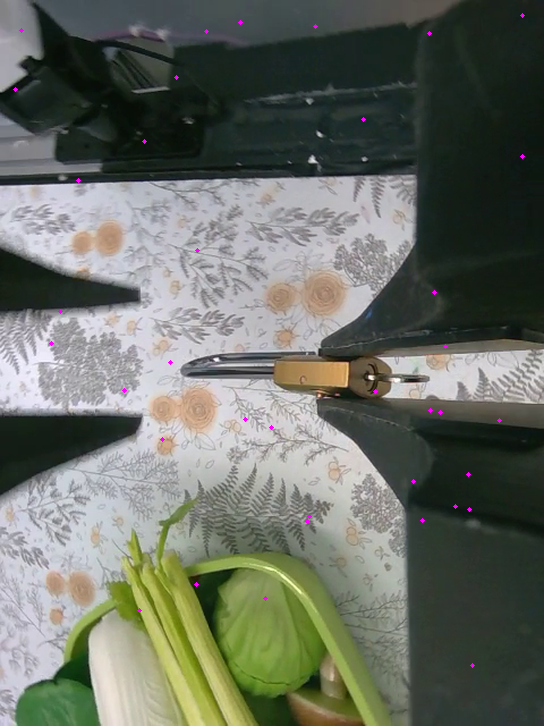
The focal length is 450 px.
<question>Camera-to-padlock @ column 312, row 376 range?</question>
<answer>128 millimetres</answer>
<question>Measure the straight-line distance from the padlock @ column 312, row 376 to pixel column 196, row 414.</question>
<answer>343 millimetres</answer>
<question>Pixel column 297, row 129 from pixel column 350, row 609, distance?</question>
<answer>447 millimetres</answer>
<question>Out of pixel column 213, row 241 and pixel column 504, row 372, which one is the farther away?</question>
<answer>pixel column 213, row 241</answer>
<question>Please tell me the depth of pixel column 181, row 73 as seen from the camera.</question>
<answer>462 millimetres</answer>
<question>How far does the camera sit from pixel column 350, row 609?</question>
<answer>398 millimetres</answer>
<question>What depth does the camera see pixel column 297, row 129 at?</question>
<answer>420 millimetres</answer>
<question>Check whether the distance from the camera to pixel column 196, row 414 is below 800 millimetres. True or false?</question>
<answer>true</answer>
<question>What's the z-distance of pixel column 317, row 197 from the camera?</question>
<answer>410 millimetres</answer>
